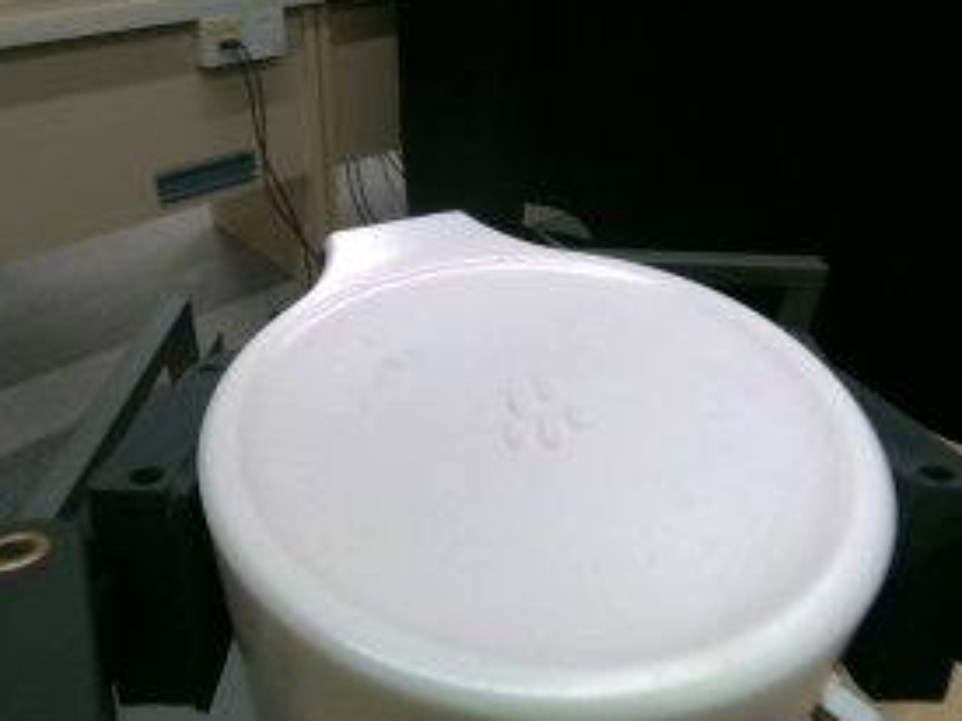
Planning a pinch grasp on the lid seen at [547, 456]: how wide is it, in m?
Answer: 0.063 m
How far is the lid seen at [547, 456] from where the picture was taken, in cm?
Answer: 7.3 cm
